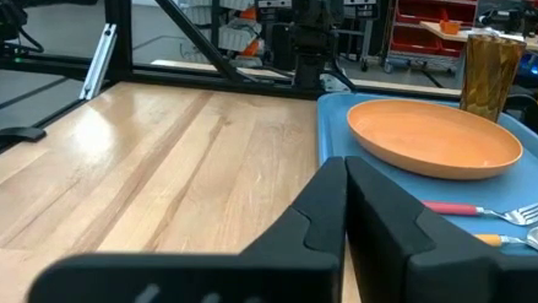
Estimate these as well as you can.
- The cup near (493, 53) — how long is it, in meters? Return JSON.
- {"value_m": 0.133}
- Guess how far the plate is from the lens. Give it in meters. Return JSON.
- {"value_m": 0.614}
- What's the 3D distance the fork near (537, 211) to the plate near (428, 138), in meters? Return JSON.
- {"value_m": 0.192}
